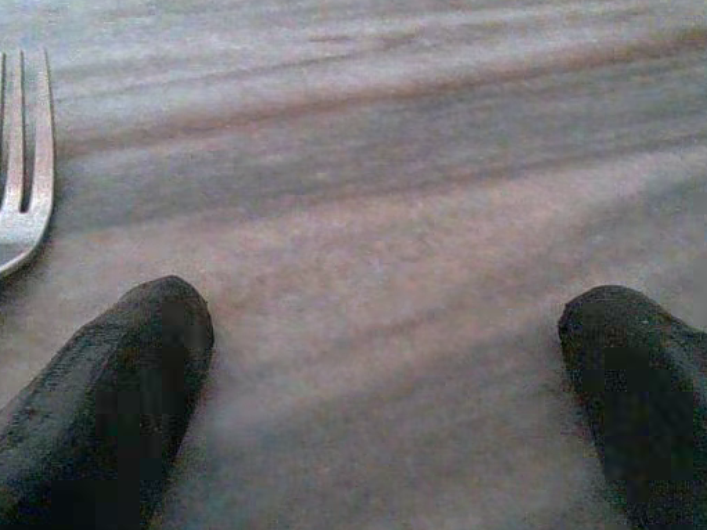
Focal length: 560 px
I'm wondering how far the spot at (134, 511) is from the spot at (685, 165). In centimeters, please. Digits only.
13.6
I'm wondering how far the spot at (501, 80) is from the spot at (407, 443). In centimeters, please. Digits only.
10.5
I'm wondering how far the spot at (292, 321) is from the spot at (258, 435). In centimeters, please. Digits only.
2.2
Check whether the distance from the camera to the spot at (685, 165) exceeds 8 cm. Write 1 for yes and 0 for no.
1
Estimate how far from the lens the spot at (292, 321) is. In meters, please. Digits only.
0.101
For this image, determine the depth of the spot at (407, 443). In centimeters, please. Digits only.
8.8
